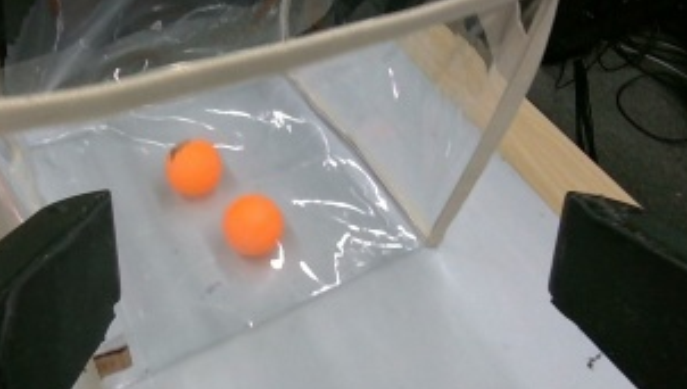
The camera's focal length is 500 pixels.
- Now find how far the surface at (683, 171) is from the surface at (392, 153). Report lengths in centimeters. Roughly is fine. Tell me briefly.
- About 132 cm.
- Quick one: depth of the surface at (114, 376) in centimeters? Roughly is fine. Tell me briefly.
- About 28 cm from the camera.
- The surface at (508, 356) or the surface at (683, 171): which one is nearer the camera? Tell me briefly.
- The surface at (508, 356) is in front.
- From where this photo was taken, how far away is the surface at (676, 214) in centimeters? Roughly is fine. Tell me briefly.
- Around 131 cm.
- Need the farther of the surface at (392, 153) and the surface at (506, 346) from the camera. Tell me briefly.
- The surface at (392, 153) is the farther one.
- What's the straight distance from the surface at (508, 356) over to the surface at (676, 214) in centimeters? Roughly is fine. Tell me briefly.
- About 122 cm apart.
- The surface at (669, 58) is how far from the camera in centimeters? Roughly is fine. Tell me briefly.
- Looks like 170 cm.
